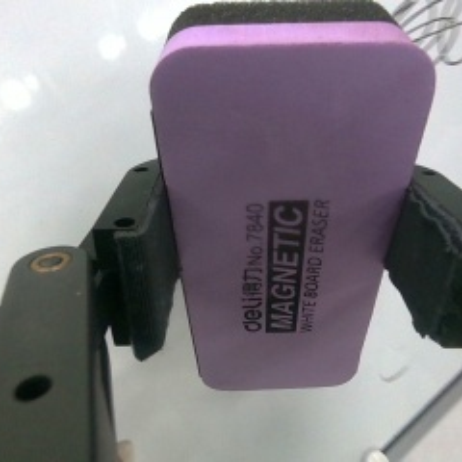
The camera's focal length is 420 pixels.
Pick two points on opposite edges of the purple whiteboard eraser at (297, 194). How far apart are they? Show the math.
Real size ≈ 5.5 cm
Edges: (170, 199), (402, 190)
Apparent size = √((402 - 170)² + (199 - 190)²) = 232 px
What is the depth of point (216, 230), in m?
0.105
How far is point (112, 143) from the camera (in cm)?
17.3
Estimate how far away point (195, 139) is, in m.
0.091
